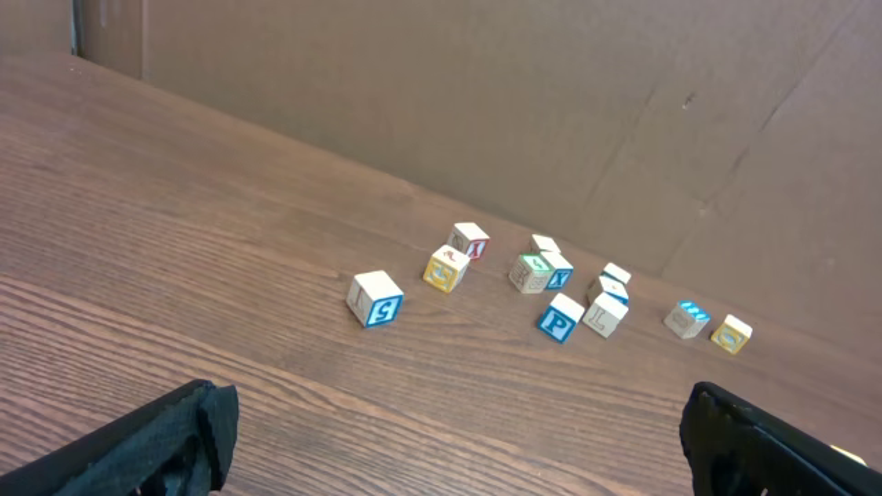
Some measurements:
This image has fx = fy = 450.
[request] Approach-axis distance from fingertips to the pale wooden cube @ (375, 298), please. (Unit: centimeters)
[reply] Roughly 21.9 centimeters.
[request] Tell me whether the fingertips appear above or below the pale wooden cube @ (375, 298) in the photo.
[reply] Below.
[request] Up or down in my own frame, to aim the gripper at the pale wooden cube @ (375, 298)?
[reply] Down.
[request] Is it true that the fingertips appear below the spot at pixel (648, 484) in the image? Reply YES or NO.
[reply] NO.
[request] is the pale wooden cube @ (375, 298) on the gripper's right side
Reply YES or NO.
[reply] NO.
